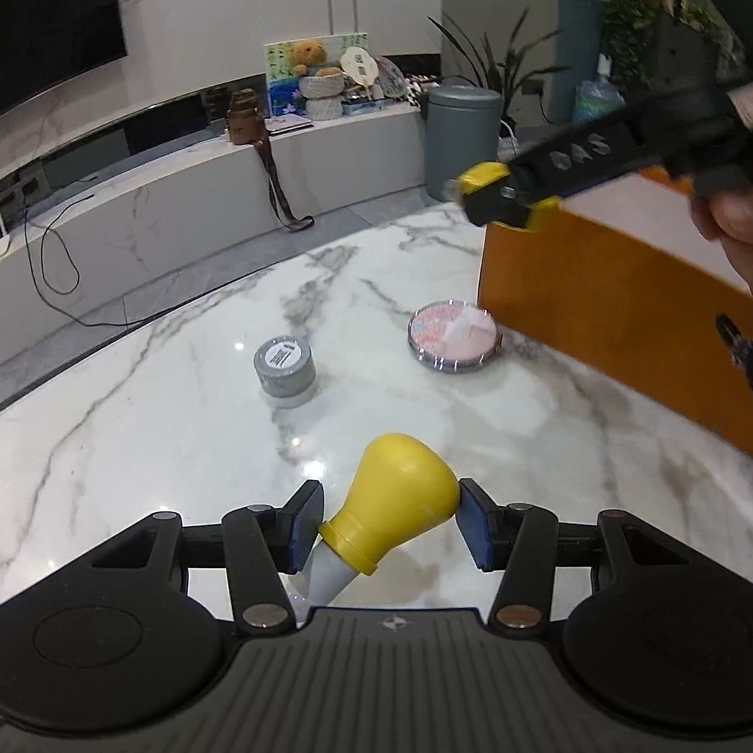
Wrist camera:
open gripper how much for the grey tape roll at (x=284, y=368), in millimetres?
Around 39 mm across.
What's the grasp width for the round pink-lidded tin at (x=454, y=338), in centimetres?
I'd say 7.1 cm.
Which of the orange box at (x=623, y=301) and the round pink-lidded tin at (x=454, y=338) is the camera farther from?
the round pink-lidded tin
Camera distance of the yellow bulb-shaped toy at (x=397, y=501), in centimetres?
Estimated at 11.9 cm.
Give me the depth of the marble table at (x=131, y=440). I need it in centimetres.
The marble table at (x=131, y=440) sits about 28.0 cm away.
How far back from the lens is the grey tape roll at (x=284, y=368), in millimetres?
Roughly 278 mm from the viewpoint.
